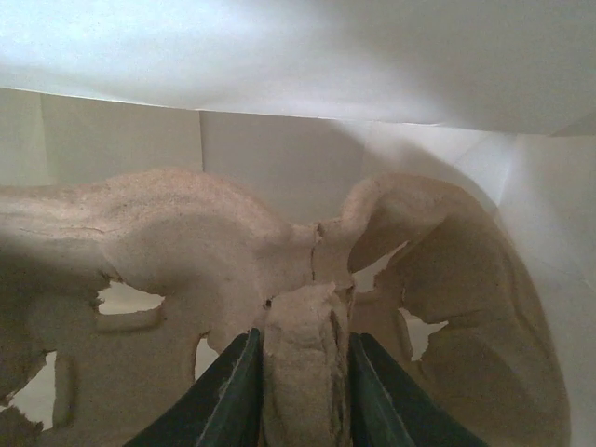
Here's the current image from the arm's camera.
lens-to-pixel 200,246 distance:
100 mm
pixel 380,198/pixel 239,385 farther from lens:
Pixel 380,198
pixel 54,285 camera distance:
108 mm
pixel 54,285 ↔ pixel 87,369 distance:
28 mm
pixel 87,369 distance from lens:
112 mm
pixel 115,397 distance from viewpoint:
113 mm
camera depth of pixel 72,207:
96 mm
